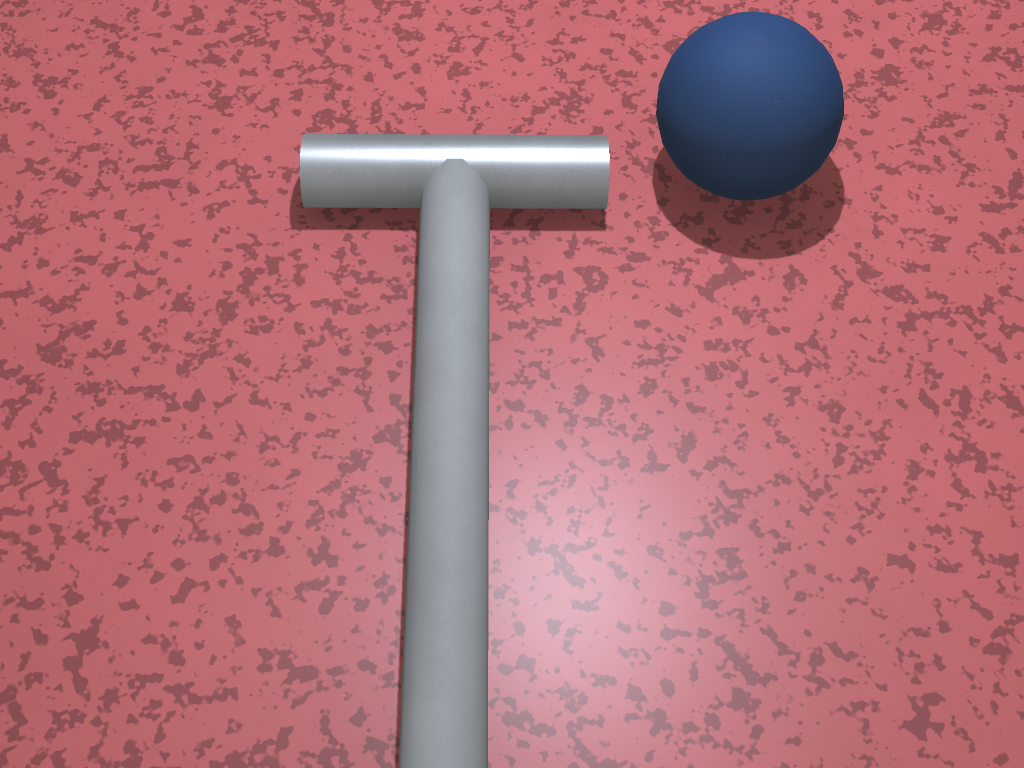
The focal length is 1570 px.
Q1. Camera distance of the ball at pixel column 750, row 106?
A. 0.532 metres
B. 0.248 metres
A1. A. 0.532 metres

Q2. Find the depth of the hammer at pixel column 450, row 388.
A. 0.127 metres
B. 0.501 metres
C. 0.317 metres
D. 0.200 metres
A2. B. 0.501 metres

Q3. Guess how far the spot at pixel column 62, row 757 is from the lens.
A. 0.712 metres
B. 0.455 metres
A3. B. 0.455 metres

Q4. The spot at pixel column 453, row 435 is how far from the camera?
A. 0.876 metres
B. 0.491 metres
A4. B. 0.491 metres

